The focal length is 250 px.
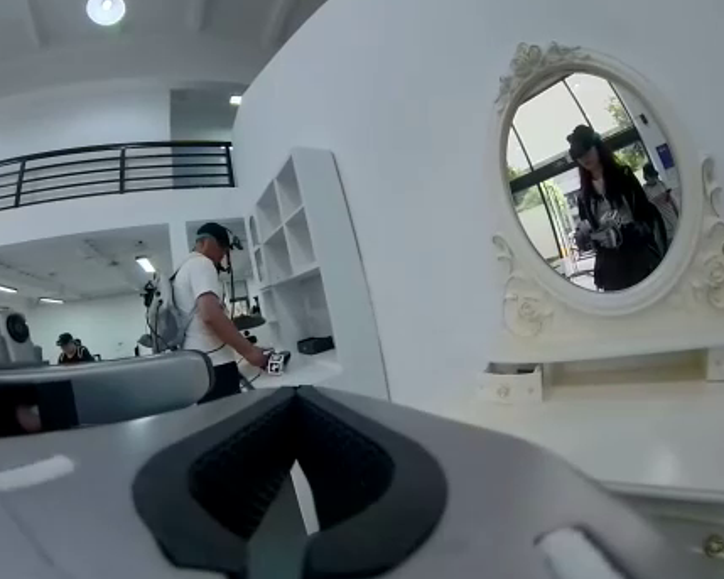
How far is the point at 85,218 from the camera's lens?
1.76m

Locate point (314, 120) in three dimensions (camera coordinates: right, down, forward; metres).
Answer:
(-0.254, -1.055, 1.364)

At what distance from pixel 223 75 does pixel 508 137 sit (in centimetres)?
484.1

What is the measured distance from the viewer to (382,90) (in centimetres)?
94.4

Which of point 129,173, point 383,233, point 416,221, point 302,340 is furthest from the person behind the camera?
point 129,173

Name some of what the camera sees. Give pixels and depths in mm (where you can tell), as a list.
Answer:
- oval mirror (594, 178)
- small shelf drawer (510, 384): 637 mm

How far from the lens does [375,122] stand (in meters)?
1.03

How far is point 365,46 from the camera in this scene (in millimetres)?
921

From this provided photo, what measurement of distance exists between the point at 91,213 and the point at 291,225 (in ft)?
9.14

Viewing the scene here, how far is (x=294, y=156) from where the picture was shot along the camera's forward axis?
1155 millimetres

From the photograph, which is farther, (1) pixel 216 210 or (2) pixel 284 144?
(1) pixel 216 210

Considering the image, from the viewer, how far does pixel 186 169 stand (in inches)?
106.30

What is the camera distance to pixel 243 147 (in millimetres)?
2531

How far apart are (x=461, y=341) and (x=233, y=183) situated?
3.45 m

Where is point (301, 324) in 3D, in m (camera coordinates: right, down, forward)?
(-0.420, 0.256, 1.757)

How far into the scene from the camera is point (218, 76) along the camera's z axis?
9.673 feet

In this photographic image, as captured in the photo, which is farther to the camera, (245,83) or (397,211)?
(245,83)

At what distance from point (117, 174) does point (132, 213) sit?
0.69 m
